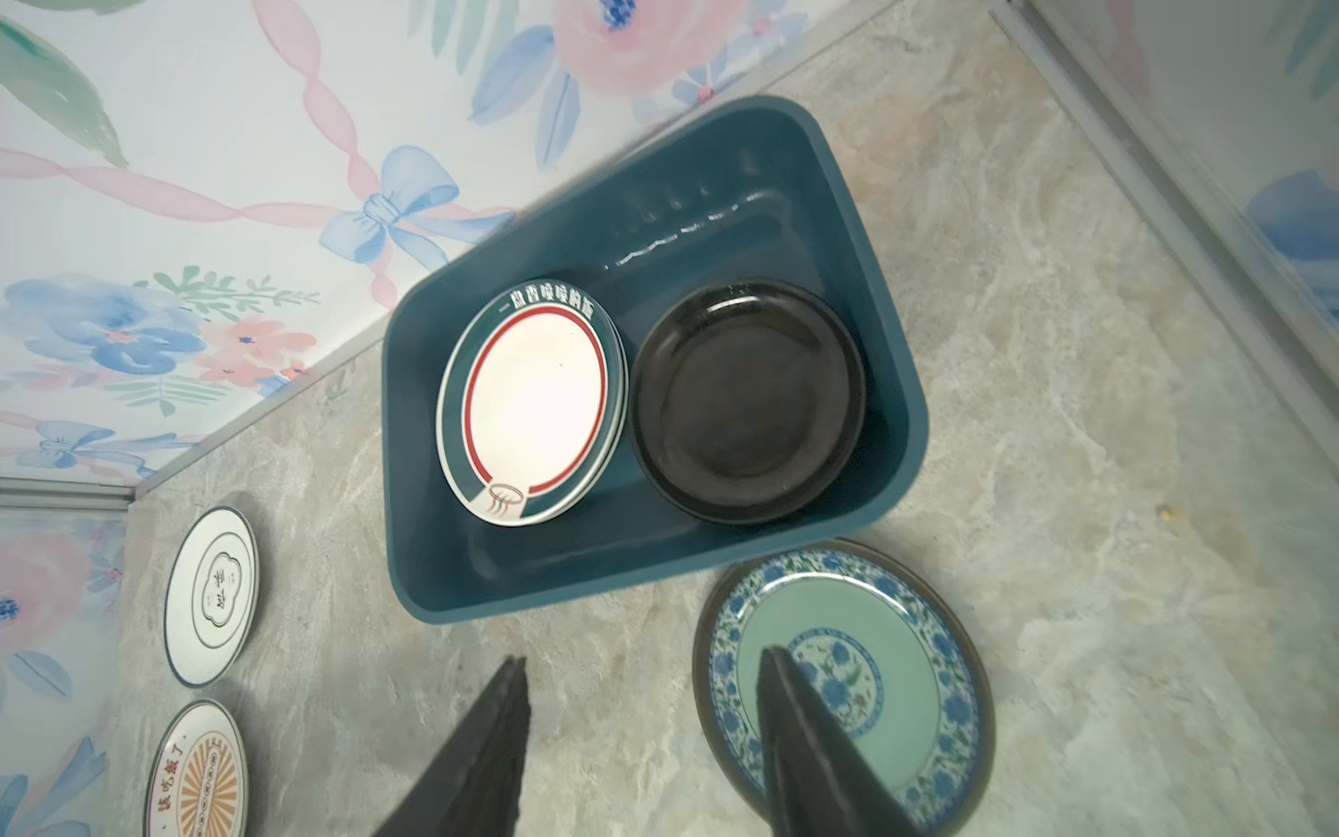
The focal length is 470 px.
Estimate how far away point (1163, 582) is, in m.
0.23
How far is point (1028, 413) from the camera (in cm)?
25.9
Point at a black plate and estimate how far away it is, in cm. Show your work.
Location: (746, 405)
Edge pixels: (747, 280), (747, 523)
Apparent size = 523 - 280 = 243 px
Physical size ≈ 14.8 cm
Depth = focal length * physical size / apparent size = 470 * 14.8 / 243 = 28.6 cm
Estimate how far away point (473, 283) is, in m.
0.38
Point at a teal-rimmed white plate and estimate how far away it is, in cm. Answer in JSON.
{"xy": [532, 396], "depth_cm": 37.2}
